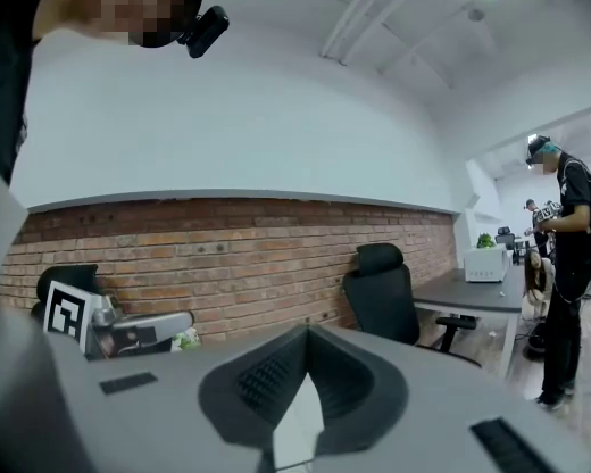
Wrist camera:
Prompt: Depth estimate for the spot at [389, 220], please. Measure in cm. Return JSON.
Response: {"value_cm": 121.2}

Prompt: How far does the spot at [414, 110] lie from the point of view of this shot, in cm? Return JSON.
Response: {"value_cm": 155.8}

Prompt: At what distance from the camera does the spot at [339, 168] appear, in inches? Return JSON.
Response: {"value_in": 35.9}

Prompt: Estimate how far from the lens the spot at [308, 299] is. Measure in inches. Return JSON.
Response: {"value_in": 34.5}

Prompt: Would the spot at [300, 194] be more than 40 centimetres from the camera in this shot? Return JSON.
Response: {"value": true}

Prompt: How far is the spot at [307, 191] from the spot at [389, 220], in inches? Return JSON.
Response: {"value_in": 30.8}

